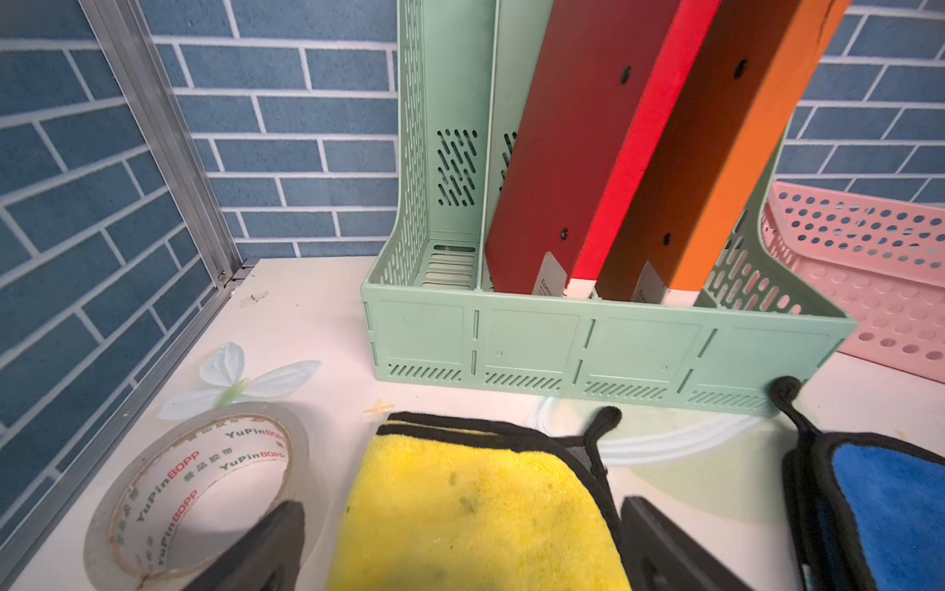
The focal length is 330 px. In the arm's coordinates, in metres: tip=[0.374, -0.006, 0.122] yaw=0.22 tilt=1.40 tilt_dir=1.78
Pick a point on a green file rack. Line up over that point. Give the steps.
Green file rack: pixel (614, 347)
Going straight down, the gripper lands: below the picture
Gap right in the picture ≈ 0.110 m
Gap up in the picture ≈ 0.129 m
Picture right, in the arm's axes = (cos(yaw), sin(yaw)) = (cos(0.22), sin(0.22)) = (0.976, 0.218)
Picture up, in the arm's axes = (-sin(yaw), cos(yaw)) = (-0.218, 0.976)
Move = gap right × picture right + gap up × picture up = 0.110 × (0.976, 0.218) + 0.129 × (-0.218, 0.976) = (0.079, 0.150) m
New position = tip + move = (0.374, -0.006) + (0.079, 0.150) = (0.453, 0.144) m
Distance to move = √(0.079² + 0.150²) = 0.170 m
Already lined up (within 0.02 m)? 0.170 ≥ 0.02, so no
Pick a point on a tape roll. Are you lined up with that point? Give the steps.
Tape roll: pixel (194, 491)
Going straight down, the gripper lands: below the picture
Gap right in the picture ≈ -0.160 m
Gap up in the picture ≈ 0.054 m
Picture right, in the arm's axes = (cos(yaw), sin(yaw)) = (cos(0.22), sin(0.22)) = (0.976, 0.218)
Picture up, in the arm's axes = (-sin(yaw), cos(yaw)) = (-0.218, 0.976)
Move = gap right × picture right + gap up × picture up = -0.160 × (0.976, 0.218) + 0.054 × (-0.218, 0.976) = (-0.168, 0.018) m
New position = tip + move = (0.374, -0.006) + (-0.168, 0.018) = (0.206, 0.012) m
Distance to move = √((-0.168)² + 0.018²) = 0.169 m
Lined up (within 0.02 m)? 0.169 ≥ 0.02, so no
